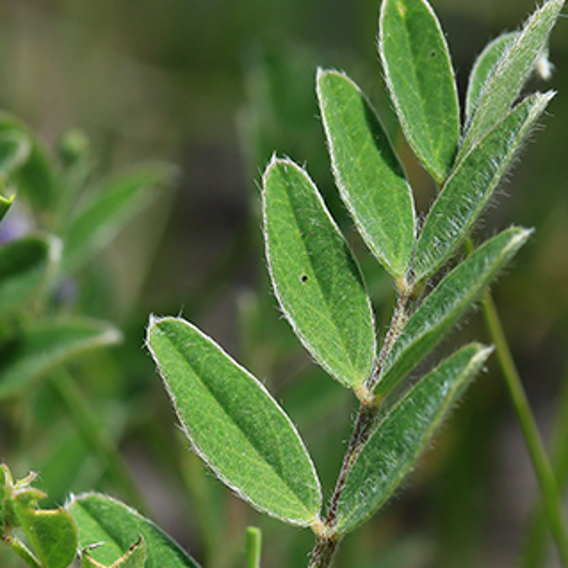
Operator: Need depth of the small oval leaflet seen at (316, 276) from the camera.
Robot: The small oval leaflet seen at (316, 276) lies at roughly 15.1 centimetres from the camera.
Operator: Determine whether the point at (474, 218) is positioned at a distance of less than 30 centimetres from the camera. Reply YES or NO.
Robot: YES
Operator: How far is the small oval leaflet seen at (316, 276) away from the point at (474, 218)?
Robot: From the small oval leaflet seen at (316, 276) to the point at (474, 218) it is 1.1 centimetres.
